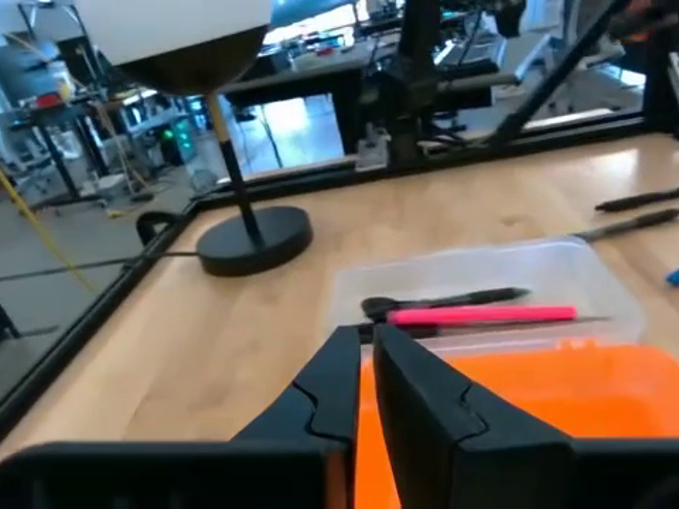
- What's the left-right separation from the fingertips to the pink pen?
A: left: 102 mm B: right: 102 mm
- B
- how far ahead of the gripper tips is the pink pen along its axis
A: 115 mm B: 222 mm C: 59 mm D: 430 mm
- B
